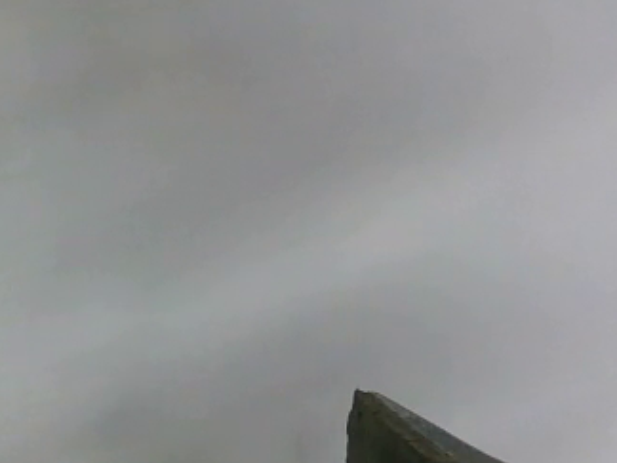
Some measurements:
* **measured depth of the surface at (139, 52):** 18.9 cm
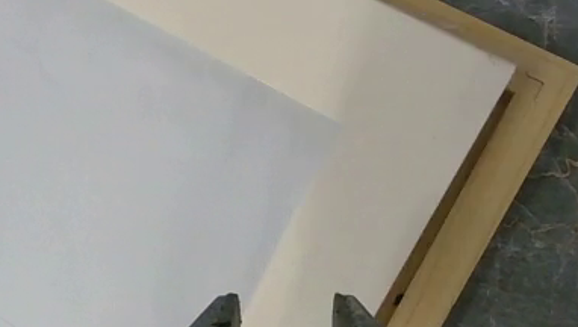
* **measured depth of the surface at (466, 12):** 22.2 cm
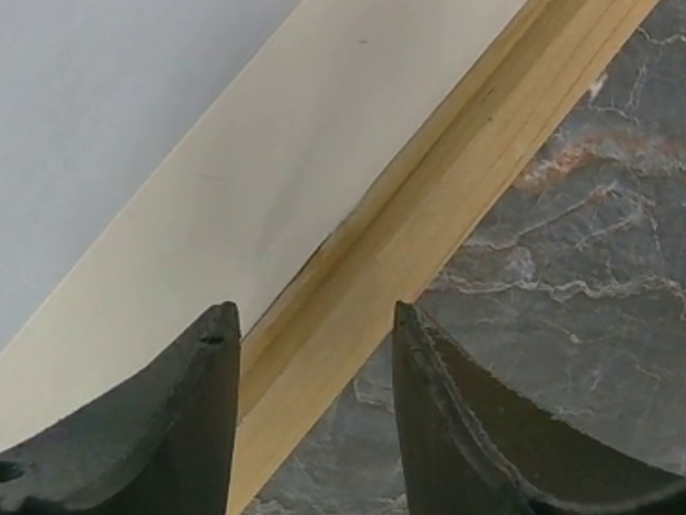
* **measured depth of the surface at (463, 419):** 9.1 cm
